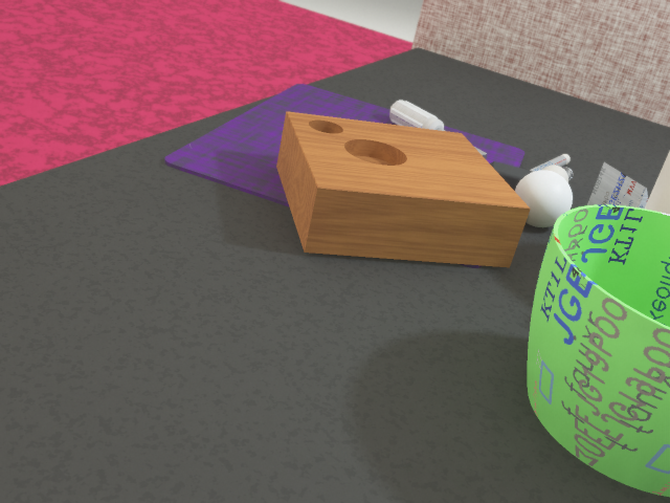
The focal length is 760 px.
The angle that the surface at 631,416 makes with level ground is 80°.
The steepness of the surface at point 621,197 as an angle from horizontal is 90°.
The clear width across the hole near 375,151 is 1.6 inches.
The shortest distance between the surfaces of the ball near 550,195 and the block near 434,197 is 1.2 inches.
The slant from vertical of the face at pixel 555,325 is 7°.
